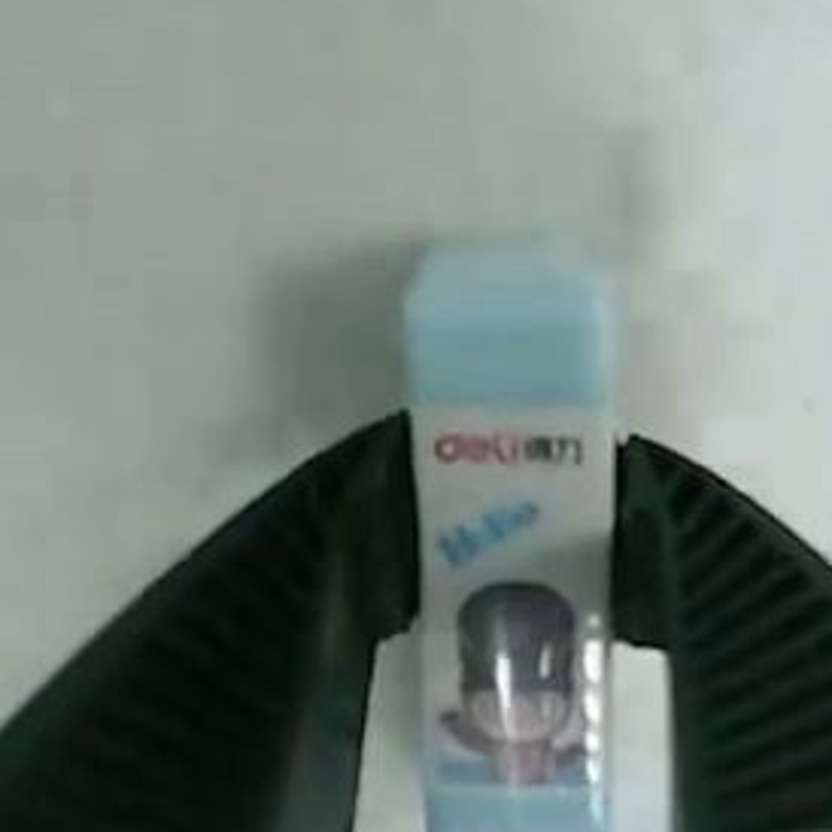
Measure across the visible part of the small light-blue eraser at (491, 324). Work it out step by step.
Actual size ≈ 1.8 cm
Opposite edges: (405, 324), (611, 324)
Size in pixels = 611 − 405 = 206 px
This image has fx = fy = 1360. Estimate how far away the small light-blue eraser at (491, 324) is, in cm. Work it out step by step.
Depth = focal length × actual size ÷ size in pixels = 1360 × 1.8 ÷ 206 = 11.9 cm
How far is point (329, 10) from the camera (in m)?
0.14
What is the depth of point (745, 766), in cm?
9.1
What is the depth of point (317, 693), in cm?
10.0
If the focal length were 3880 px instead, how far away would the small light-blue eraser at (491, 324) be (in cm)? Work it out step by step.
Depth = focal length × actual size ÷ size in pixels = 3880 × 1.8 ÷ 206 = 33.9 cm
